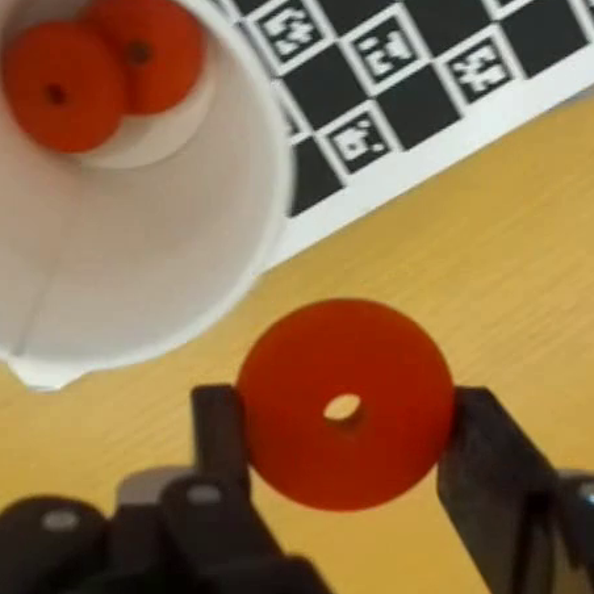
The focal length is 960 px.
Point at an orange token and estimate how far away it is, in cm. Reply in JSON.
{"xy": [343, 381], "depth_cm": 16.1}
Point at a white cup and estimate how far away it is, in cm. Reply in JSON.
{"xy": [75, 260], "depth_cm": 24.8}
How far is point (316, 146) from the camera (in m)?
0.295
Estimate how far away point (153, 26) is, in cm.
26.5
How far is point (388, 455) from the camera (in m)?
0.163
